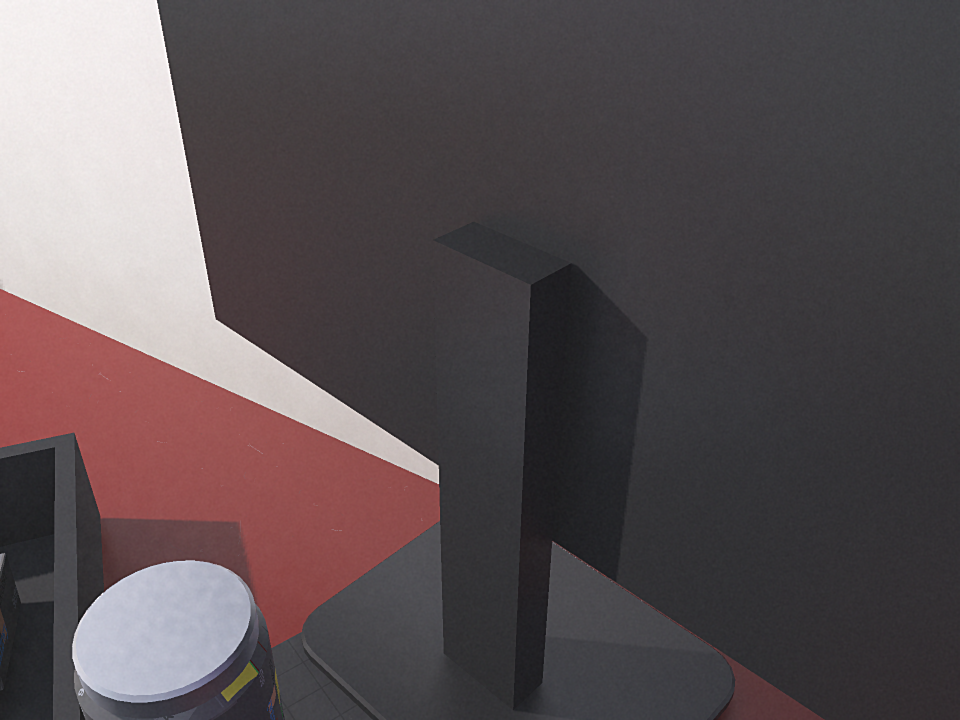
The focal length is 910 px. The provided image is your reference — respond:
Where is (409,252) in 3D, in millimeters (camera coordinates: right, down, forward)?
(-34, -52, 446)

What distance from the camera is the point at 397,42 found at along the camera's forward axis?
0.391 m

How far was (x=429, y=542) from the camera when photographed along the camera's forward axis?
61.2 cm

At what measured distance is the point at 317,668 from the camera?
0.541 m

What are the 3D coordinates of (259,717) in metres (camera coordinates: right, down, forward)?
(-0.101, 0.164, 0.419)

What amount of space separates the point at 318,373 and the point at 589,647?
0.232 m

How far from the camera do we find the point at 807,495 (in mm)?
336

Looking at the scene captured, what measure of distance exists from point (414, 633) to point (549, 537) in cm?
14.3

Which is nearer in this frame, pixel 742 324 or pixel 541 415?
pixel 742 324

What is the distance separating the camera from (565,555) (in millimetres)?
603

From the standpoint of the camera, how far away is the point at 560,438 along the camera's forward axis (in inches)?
16.65

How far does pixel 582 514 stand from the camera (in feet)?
1.426

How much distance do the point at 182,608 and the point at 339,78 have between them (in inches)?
10.02

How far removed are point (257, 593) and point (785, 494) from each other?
1.219 feet

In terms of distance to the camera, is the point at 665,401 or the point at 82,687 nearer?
the point at 665,401

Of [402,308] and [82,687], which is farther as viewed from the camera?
[402,308]

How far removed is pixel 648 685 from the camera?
1.708 ft
